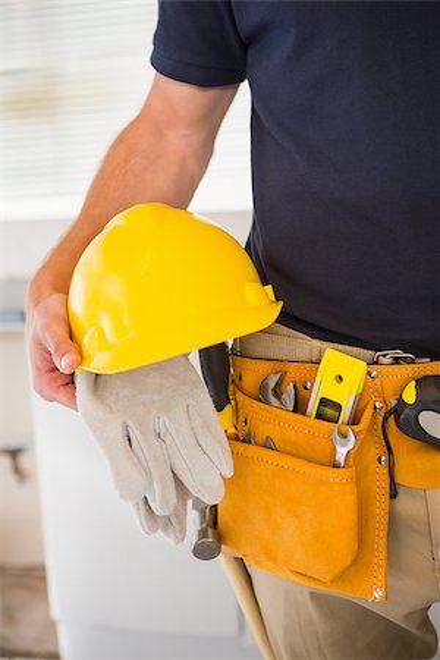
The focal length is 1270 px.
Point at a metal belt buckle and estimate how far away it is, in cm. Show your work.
Location: (393, 357)
Edges: (374, 357), (414, 357)
Size in the image = 414 - 374 = 40 px
Actual size ~ 4.8 cm
Distance = focal length * actual size / size in the image = 1270 * 4.8 / 40 = 152.4 cm
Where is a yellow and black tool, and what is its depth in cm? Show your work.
Location: (336, 387)
Edges: (326, 420), (348, 355)
Size in the image = sqrt((348 - 326)**2 + (420 - 355)**2) = 69 px
Actual size ~ 8.3 cm
Distance = focal length * actual size / size in the image = 1270 * 8.3 / 69 = 152.8 cm
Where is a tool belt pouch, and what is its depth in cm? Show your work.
Location: (307, 489)
Edges: (248, 360), (354, 594)
Size in the image = sqrt((354 - 248)**2 + (594 - 360)**2) = 257 px
Actual size ~ 31.8 cm
Distance = focal length * actual size / size in the image = 1270 * 31.8 / 257 = 157.1 cm
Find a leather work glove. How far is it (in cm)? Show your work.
Location: (157, 437)
Edges: (122, 373), (181, 536)
Size in the image = sqrt((181 - 122)**2 + (536 - 373)**2) = 173 px
Actual size ~ 20.0 cm
Distance = focal length * actual size / size in the image = 1270 * 20.0 / 173 = 146.8 cm
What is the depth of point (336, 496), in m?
1.537
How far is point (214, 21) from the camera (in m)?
1.567
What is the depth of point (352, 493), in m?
1.534
